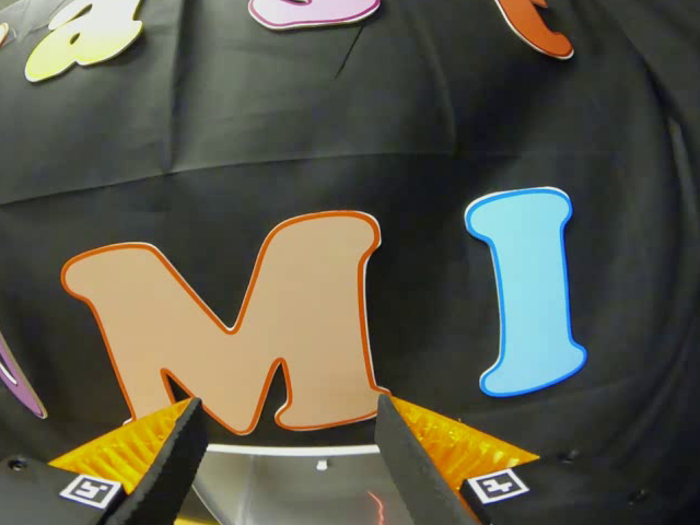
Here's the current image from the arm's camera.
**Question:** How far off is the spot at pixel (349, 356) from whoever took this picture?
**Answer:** About 37.7 cm

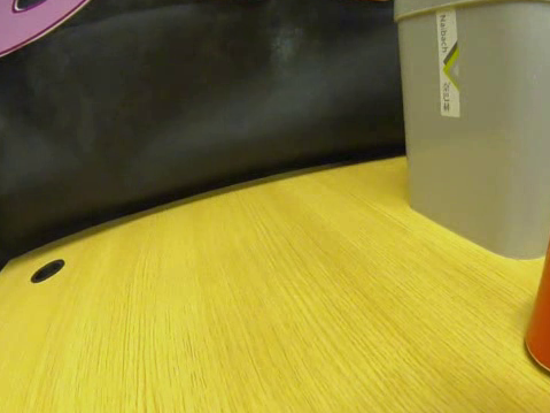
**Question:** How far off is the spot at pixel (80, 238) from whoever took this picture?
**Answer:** About 49.0 cm

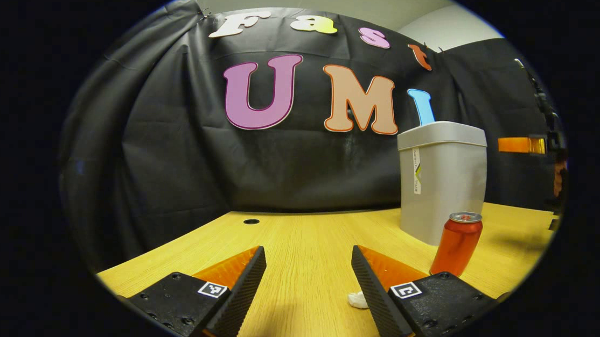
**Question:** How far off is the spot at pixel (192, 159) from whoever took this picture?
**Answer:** About 54.7 cm

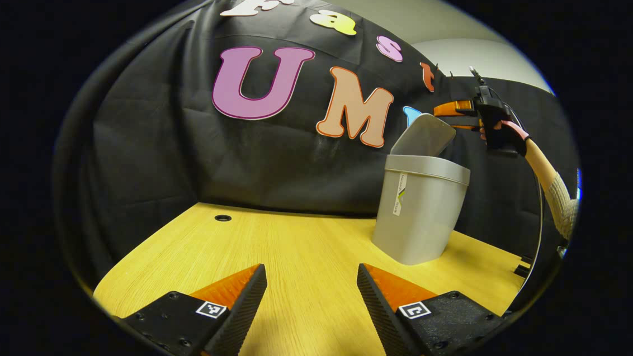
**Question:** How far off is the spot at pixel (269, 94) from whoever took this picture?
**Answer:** About 47.7 cm

